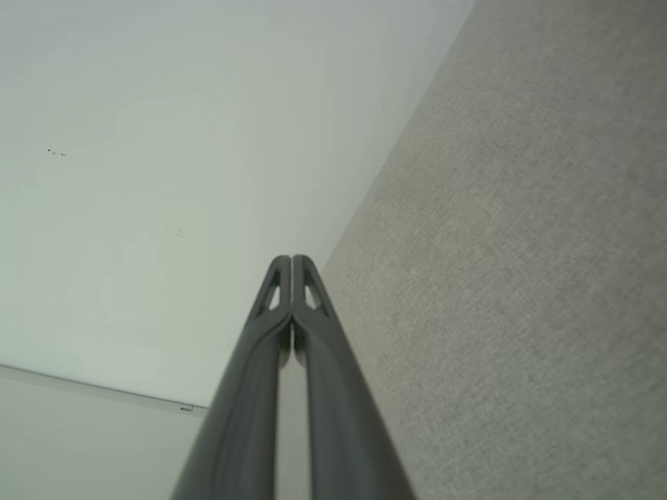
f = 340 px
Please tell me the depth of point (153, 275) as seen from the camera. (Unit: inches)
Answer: 29.6 inches
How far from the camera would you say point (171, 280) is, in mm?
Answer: 765 millimetres
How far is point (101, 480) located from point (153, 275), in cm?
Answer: 62.2 centimetres
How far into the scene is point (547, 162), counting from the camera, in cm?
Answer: 20.0 centimetres
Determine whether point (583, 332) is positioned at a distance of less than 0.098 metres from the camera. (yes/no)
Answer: no
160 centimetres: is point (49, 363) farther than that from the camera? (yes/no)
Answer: no
